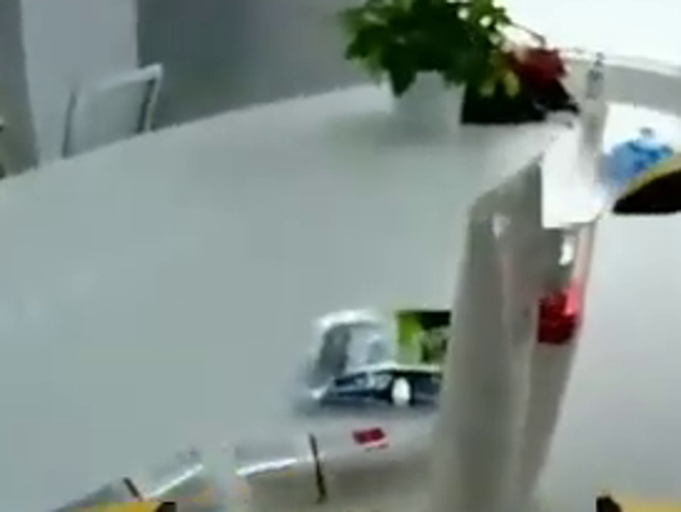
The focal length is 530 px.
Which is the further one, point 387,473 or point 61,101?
point 61,101

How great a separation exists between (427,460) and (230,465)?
10.9 cm

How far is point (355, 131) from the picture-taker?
1.058 meters

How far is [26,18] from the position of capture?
1.977m

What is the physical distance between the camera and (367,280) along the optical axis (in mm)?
465

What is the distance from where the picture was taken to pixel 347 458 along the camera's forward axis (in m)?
0.245

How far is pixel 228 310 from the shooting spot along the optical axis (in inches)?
16.80

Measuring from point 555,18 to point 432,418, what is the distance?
2.166 m

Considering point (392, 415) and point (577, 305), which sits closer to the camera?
point (577, 305)

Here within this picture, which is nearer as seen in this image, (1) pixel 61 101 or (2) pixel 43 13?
(2) pixel 43 13

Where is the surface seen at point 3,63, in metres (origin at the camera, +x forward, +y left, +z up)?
(2.168, 1.726, 0.990)

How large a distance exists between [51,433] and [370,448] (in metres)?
0.208

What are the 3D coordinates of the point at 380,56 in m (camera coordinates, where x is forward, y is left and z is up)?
(0.952, -0.072, 0.379)

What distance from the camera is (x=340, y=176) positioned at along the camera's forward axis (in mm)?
767

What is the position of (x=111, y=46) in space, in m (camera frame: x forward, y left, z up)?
(2.408, 1.198, 1.090)

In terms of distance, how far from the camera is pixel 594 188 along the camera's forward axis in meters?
0.711

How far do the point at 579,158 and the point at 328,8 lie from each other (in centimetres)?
194.3

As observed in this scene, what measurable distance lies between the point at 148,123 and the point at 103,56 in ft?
4.431

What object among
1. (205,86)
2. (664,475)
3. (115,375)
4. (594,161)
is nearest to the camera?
(664,475)

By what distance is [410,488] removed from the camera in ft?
0.846

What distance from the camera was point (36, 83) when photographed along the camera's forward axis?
214.2 centimetres

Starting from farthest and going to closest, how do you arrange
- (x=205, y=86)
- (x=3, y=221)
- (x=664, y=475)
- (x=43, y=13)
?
(x=205, y=86), (x=43, y=13), (x=3, y=221), (x=664, y=475)

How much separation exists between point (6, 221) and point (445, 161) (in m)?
0.691
